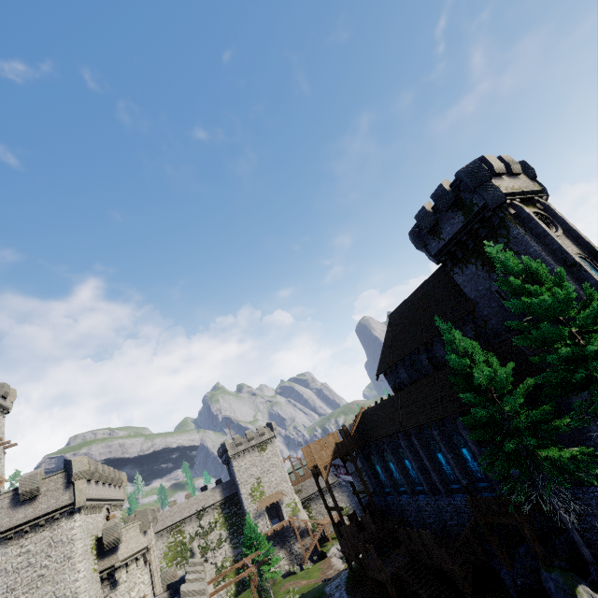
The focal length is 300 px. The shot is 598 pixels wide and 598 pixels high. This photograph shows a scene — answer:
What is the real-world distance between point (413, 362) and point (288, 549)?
4756 centimetres

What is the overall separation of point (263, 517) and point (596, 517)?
177 feet

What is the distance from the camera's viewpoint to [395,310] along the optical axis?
116ft

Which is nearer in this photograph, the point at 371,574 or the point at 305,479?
the point at 371,574

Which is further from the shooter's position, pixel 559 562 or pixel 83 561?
pixel 83 561

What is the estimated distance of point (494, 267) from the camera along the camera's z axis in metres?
21.6

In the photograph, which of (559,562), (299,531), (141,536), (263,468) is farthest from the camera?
(263,468)

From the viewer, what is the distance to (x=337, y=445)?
109 feet

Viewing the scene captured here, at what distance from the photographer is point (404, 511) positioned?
1218 inches

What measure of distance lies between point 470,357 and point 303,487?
186 feet

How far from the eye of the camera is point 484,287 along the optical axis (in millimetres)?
22578

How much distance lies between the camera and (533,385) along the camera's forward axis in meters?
17.7

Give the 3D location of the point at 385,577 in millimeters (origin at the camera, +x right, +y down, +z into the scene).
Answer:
(6974, 22504, 24125)

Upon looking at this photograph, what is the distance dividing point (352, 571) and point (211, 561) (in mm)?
36220

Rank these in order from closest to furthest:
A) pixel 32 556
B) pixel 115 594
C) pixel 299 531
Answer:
pixel 32 556 → pixel 115 594 → pixel 299 531

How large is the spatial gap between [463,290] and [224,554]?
201ft

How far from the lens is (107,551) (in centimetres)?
2809

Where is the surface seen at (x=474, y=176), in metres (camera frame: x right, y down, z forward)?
(12.17, -8.53, 20.77)

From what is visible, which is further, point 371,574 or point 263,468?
point 263,468

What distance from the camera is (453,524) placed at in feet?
82.1

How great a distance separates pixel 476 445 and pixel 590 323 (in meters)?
13.2

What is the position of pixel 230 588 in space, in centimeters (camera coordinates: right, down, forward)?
(-1184, 4984, 5153)

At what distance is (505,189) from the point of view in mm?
21016
